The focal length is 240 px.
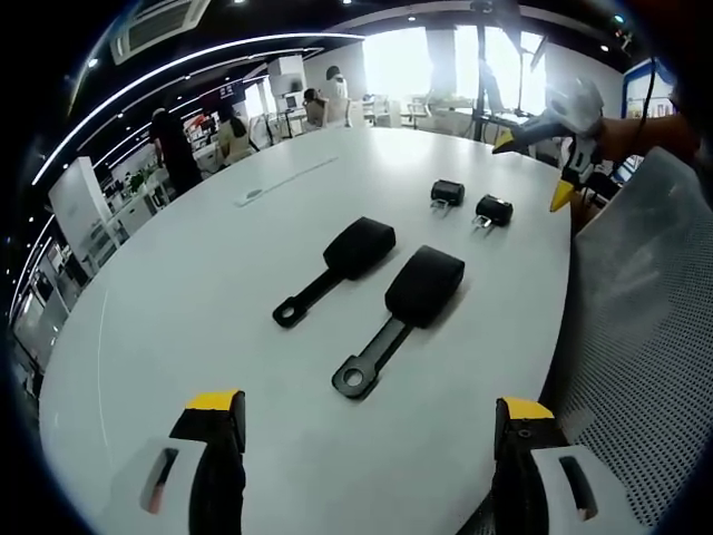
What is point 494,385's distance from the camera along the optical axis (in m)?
0.15

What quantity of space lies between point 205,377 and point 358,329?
0.508 feet

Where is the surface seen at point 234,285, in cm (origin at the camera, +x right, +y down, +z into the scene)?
(-15.8, 0.2, 24.9)

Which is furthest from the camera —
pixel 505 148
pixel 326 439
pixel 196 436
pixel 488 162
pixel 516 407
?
pixel 488 162

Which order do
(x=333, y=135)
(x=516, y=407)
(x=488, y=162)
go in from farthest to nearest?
(x=333, y=135), (x=488, y=162), (x=516, y=407)

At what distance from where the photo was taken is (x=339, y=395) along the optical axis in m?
0.16

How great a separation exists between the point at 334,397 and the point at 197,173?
225.1 centimetres

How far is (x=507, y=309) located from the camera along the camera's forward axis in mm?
197

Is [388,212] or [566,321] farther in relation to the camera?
[388,212]

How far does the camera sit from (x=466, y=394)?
0.15 m

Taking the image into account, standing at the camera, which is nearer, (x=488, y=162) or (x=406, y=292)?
(x=406, y=292)

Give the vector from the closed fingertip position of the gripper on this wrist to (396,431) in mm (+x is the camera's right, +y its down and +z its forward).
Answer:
(16, 42, 22)

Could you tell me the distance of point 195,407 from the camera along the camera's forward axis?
0.235 feet

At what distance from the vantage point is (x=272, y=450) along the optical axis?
0.420 ft

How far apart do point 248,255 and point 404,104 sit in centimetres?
364.1

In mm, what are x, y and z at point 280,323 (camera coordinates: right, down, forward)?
(-80, 36, 204)

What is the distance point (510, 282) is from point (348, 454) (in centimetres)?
22.1

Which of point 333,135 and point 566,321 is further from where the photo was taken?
point 333,135

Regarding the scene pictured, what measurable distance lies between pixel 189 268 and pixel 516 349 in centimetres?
42.8

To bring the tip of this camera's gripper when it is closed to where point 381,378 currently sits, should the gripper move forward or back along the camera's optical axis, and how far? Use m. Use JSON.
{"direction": "forward", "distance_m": 0.052}

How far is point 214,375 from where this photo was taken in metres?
0.17

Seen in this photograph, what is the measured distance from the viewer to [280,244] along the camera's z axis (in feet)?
0.96

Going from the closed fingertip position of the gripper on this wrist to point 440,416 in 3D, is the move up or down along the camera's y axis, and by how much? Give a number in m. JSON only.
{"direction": "down", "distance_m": 0.034}

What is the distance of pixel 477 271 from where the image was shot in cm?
23.3

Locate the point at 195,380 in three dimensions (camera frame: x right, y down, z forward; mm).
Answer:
(-165, 92, 168)

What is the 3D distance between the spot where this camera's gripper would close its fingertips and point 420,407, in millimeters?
56

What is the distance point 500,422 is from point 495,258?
20.9cm
